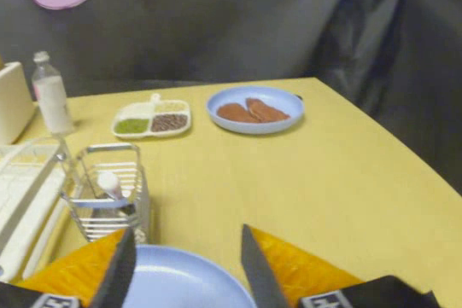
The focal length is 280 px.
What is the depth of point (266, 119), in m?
0.526
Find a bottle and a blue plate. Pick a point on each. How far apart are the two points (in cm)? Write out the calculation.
Bottle: at (49, 90), depth ≈ 48.9 cm
Blue plate: at (274, 96), depth ≈ 60.8 cm
Gap across the image ≈ 46.0 cm
Depth gap = 60.8 − 48.9 = 11.9 cm
Straight-line distance = √(gap across the image² + depth gap²) = √(46.0² + 11.9²) = 47.5 cm
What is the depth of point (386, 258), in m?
0.234
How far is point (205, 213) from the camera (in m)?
0.345
